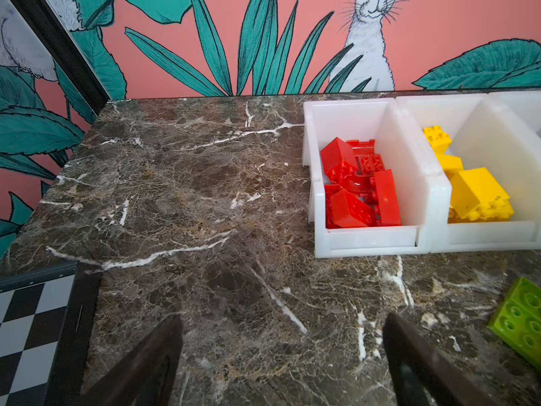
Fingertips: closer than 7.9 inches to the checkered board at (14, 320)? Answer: No.
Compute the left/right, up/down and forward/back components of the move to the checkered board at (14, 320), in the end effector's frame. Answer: Left by 9.4 inches, then down by 3.9 inches, then forward by 3.1 inches.
